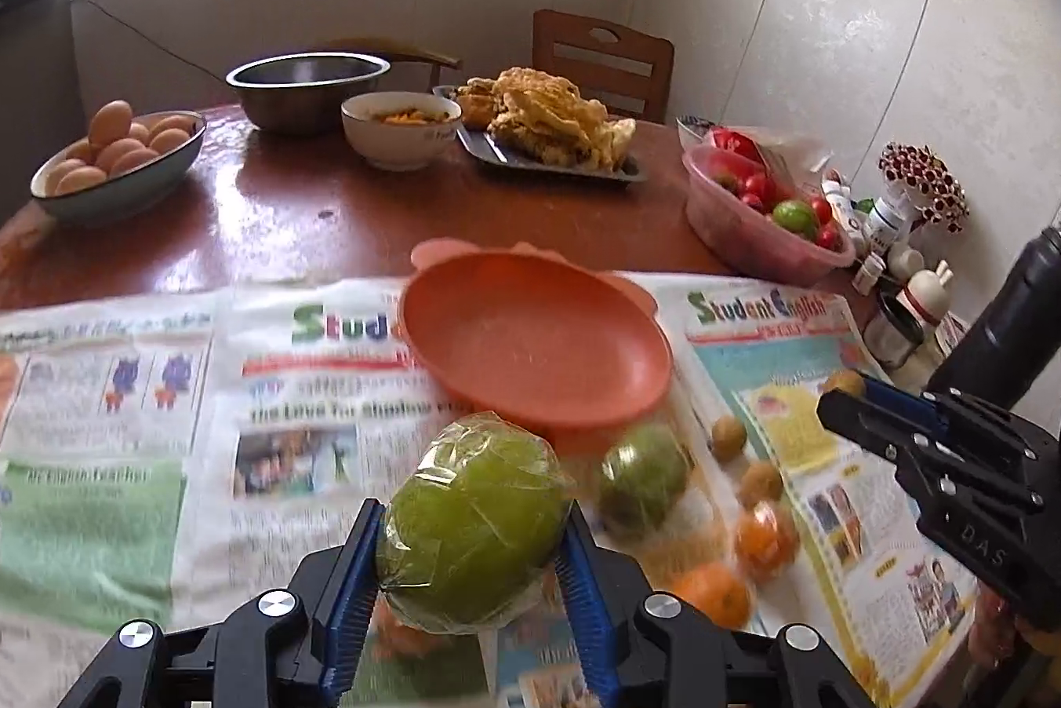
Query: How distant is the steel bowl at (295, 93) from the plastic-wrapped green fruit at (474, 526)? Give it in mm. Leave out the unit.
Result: 468
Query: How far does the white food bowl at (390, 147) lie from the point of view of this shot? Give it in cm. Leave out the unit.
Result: 37.9
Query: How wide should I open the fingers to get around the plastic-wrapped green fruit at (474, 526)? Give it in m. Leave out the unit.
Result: 0.037
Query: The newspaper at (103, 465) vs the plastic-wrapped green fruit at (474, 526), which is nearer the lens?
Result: plastic-wrapped green fruit
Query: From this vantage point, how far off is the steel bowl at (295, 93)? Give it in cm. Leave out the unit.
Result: 38.5
